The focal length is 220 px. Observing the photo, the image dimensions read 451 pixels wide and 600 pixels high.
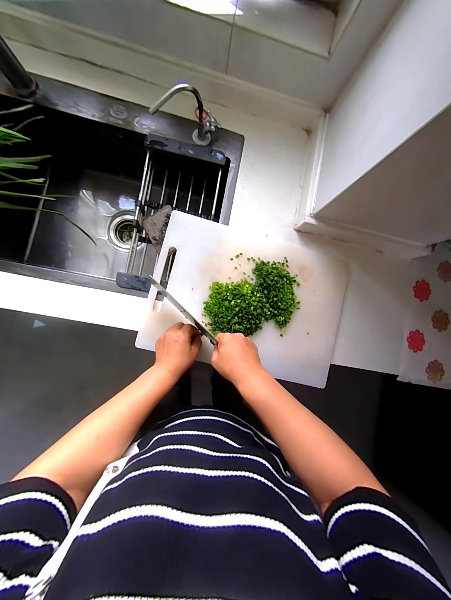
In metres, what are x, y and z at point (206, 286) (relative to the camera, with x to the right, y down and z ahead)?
(-0.043, -0.029, 0.483)

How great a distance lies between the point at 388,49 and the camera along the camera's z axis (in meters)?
0.345

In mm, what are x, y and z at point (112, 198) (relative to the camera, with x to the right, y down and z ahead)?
(-526, -473, 1014)

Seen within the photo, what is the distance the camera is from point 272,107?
52.4 cm

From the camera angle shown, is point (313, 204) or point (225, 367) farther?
point (313, 204)

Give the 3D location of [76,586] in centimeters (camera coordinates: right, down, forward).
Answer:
(-9.8, 18.8, 14.2)

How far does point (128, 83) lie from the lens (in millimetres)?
513

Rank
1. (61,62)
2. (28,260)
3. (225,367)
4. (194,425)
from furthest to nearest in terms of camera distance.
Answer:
(28,260)
(61,62)
(194,425)
(225,367)

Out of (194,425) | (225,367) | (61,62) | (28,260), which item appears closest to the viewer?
(225,367)

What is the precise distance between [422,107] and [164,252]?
1.458 ft

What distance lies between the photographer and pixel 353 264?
1.797 ft

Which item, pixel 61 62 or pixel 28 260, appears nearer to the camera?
pixel 61 62

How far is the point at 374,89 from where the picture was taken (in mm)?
365

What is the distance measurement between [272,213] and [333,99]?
0.278 m

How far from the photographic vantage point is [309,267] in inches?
20.55

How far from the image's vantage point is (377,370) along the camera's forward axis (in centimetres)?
53.7

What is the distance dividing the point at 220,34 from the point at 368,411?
1.495m

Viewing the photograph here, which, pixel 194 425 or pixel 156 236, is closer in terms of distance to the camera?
pixel 194 425

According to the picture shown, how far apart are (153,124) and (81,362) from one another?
143.6cm

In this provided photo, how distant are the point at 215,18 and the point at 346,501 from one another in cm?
79.2

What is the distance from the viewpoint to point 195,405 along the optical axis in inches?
35.62

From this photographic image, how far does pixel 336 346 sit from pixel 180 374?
37.6cm

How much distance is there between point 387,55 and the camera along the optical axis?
0.347m
